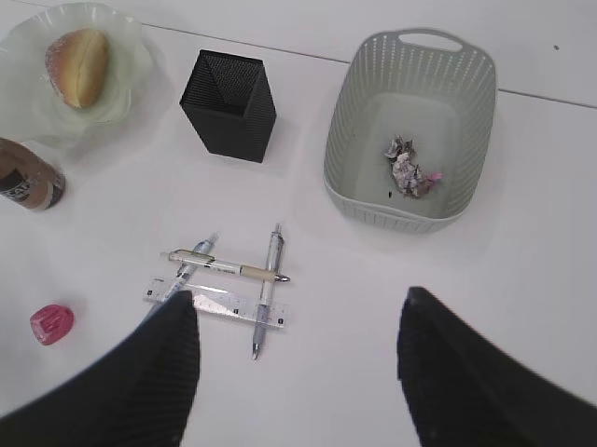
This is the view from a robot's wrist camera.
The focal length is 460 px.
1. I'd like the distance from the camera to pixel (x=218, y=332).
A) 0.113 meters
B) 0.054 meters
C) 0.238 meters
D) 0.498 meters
D)
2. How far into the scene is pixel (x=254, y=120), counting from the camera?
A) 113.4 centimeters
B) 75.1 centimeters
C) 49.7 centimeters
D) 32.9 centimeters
C)
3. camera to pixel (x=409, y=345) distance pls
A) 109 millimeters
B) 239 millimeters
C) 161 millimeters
A)
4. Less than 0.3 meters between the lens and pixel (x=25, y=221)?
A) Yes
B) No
B)
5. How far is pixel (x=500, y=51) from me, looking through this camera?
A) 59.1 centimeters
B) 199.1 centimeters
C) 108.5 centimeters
A)
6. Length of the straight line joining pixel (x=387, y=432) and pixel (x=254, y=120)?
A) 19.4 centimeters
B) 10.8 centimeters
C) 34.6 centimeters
C)
